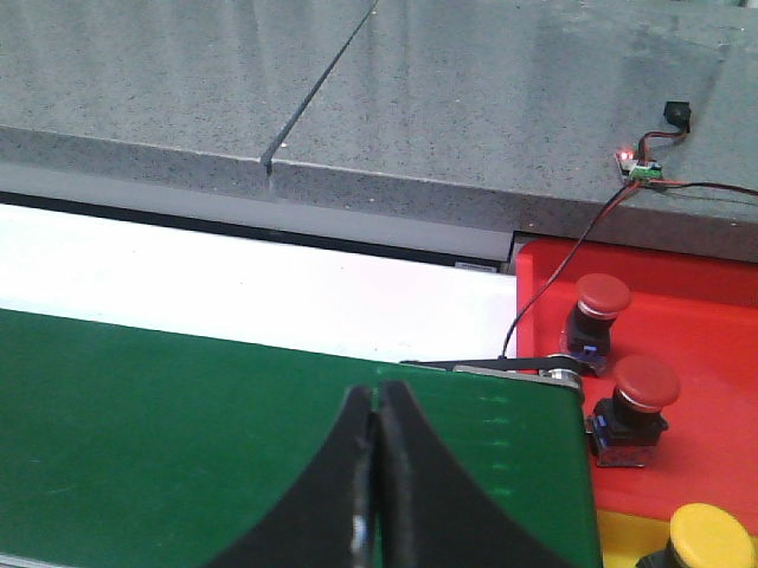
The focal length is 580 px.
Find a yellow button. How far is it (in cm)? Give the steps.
Pixel: (708, 539)
Endpoints: (670, 535), (747, 535)
Apparent size = 747 - 670 = 77 px
Actual size ≈ 3.6 cm
Distance from the camera = focal length * actual size / apparent size = 580 * 3.6 / 77 = 27.1 cm
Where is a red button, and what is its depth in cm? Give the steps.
Pixel: (604, 292)
Endpoints: (578, 293), (630, 293)
Apparent size = 630 - 578 = 52 px
Actual size ≈ 3.6 cm
Distance from the camera = focal length * actual size / apparent size = 580 * 3.6 / 52 = 40.2 cm
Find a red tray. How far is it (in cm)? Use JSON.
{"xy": [691, 316], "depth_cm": 50.3}
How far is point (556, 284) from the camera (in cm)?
52.9
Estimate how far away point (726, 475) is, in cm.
38.8
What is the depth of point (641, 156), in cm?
49.7
